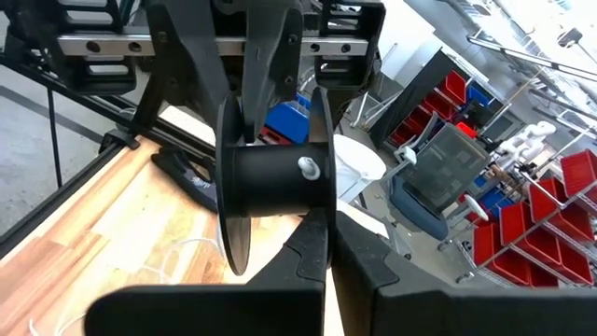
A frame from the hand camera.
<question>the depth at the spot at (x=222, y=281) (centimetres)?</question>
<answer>49.4 centimetres</answer>
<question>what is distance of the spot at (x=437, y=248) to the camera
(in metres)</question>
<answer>3.161 metres</answer>
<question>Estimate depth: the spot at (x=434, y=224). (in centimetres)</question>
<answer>211.6 centimetres</answer>
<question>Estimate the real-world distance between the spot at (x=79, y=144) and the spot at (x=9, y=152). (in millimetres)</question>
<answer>272 millimetres</answer>
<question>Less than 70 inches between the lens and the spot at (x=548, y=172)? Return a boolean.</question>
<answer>False</answer>
